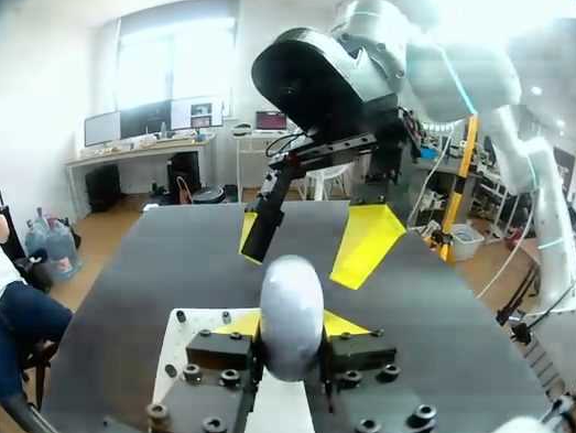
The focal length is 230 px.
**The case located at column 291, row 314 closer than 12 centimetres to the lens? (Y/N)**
Y.

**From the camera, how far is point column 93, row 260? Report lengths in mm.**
1349

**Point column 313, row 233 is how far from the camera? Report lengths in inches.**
19.1

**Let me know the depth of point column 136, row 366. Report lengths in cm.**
18.3

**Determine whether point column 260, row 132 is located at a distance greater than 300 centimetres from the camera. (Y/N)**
N.

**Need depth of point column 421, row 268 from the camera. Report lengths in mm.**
376

